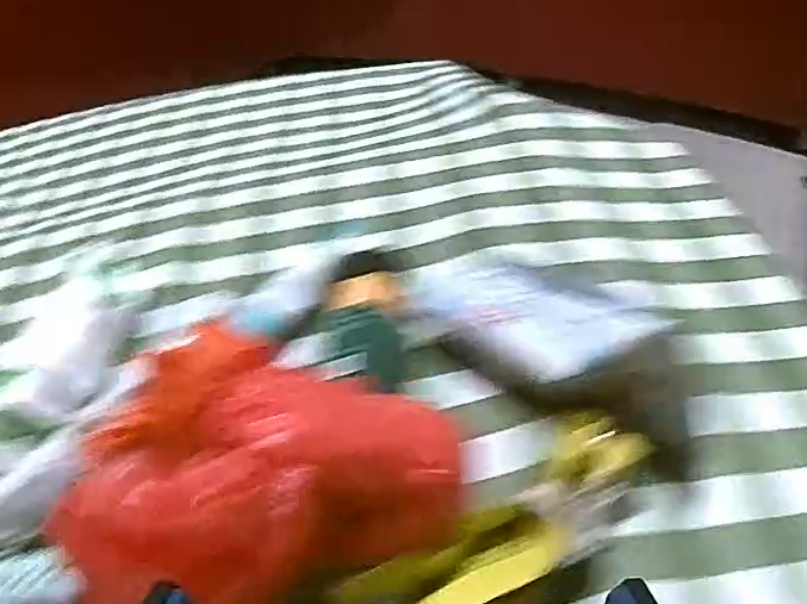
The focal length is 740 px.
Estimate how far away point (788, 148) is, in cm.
146.8
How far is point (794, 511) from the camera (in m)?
0.171
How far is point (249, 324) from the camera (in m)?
0.232
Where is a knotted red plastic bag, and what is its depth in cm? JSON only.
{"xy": [244, 475], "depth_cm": 14.0}
